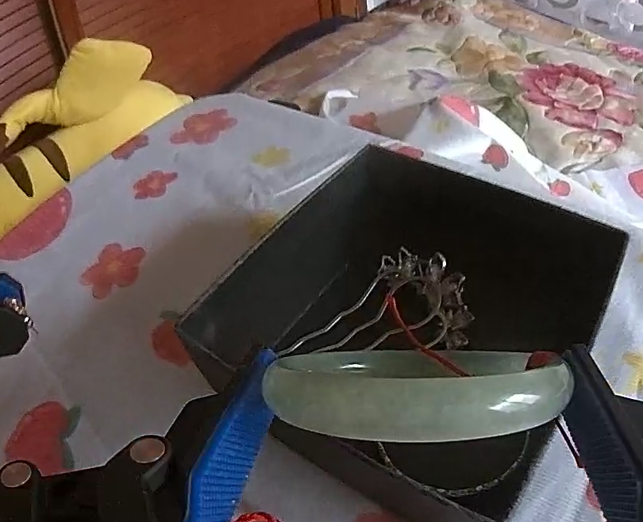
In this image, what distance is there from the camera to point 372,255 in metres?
0.245

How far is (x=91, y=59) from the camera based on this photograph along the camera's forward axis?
0.551m

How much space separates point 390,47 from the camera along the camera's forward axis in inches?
38.30

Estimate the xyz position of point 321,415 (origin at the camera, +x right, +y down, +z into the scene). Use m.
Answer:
(-0.001, 0.030, 0.093)

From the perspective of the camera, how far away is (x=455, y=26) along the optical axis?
103.3cm

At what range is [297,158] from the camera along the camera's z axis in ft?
1.091

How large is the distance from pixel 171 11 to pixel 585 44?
968 mm

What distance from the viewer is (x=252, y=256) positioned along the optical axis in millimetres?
191

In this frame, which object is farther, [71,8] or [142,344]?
[71,8]

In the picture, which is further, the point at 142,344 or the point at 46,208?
the point at 46,208

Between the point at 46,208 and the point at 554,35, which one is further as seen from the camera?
the point at 554,35

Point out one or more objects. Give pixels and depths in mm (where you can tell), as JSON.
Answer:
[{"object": "open black box", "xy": [525, 251], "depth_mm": 197}, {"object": "silver hair comb", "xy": [421, 290], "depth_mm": 223}, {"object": "pale green jade bangle", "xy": [419, 397]}]

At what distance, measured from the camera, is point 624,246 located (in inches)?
6.31

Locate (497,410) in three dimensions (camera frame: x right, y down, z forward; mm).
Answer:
(32, 29, 85)

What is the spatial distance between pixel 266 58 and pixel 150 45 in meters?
0.311

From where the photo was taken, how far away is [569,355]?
0.099 m

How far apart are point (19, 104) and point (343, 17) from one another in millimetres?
900

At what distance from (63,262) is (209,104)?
0.198m
